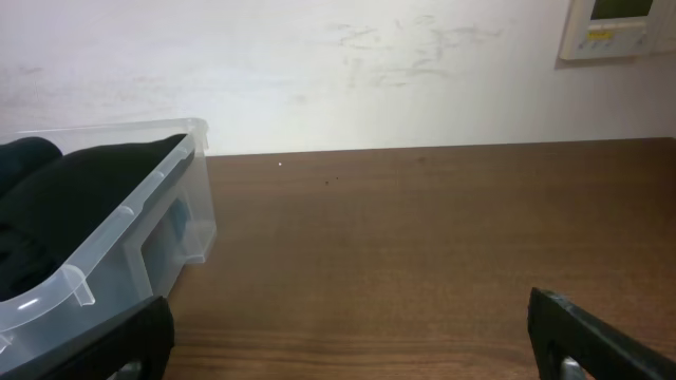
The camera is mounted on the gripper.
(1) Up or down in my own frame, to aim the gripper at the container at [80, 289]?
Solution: Down.
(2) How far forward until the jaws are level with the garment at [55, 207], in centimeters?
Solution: 13 cm.
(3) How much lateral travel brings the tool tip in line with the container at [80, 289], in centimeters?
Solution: 13 cm to the left.
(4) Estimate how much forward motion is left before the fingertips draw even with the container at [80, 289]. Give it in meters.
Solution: 0.07 m.
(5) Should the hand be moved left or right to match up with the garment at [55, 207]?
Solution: Left.
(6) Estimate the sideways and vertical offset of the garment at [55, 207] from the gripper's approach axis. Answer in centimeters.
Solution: 19 cm to the left, 4 cm down.
